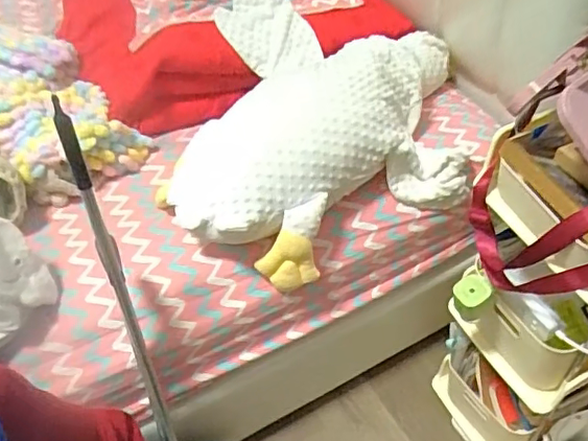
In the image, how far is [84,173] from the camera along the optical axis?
32.51 inches

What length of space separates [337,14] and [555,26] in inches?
19.49

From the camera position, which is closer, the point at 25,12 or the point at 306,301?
the point at 306,301

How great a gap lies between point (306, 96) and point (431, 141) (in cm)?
30.6

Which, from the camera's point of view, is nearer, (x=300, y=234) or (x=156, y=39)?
(x=300, y=234)

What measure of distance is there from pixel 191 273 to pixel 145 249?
111 mm

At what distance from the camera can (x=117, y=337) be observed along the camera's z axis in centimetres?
103.1

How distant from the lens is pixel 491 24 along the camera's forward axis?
4.761 feet

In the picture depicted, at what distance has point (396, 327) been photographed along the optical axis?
1.402 meters

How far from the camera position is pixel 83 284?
108.9cm

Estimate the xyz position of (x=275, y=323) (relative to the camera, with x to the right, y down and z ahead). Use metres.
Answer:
(-0.035, 0.203, 1.139)

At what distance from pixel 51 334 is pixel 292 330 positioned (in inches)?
17.13

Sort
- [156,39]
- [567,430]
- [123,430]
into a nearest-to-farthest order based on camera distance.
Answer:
[123,430] < [567,430] < [156,39]

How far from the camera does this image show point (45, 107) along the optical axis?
4.168ft

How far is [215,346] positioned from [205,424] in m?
0.204

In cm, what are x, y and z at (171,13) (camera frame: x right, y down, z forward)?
(-25.5, -43.1, 137.4)

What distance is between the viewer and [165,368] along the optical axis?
1.071 meters

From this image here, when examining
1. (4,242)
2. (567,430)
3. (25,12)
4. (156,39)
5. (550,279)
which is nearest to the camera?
(550,279)

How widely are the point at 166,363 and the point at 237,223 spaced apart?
28.8cm

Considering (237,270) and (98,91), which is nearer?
(237,270)

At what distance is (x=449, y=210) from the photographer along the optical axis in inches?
47.72

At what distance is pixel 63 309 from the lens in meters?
1.059

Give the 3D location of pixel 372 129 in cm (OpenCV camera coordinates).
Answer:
(14.8, -16.2, 111.8)
